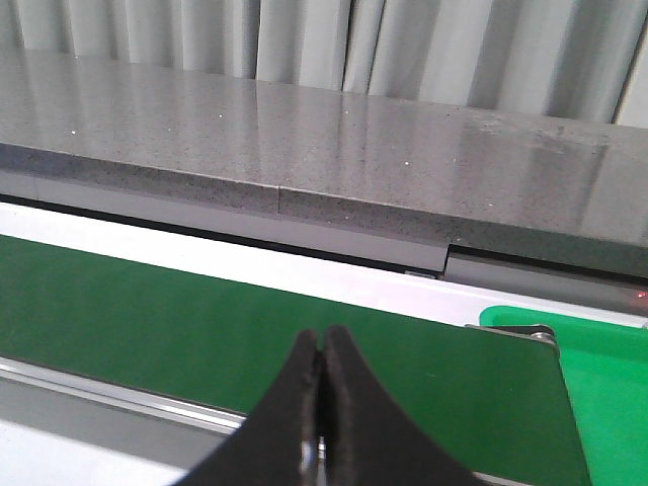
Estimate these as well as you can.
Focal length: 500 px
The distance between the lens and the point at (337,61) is 116 cm.
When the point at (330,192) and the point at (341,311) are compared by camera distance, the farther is the point at (330,192).
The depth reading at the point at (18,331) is 40 cm.
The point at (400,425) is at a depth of 7 cm.
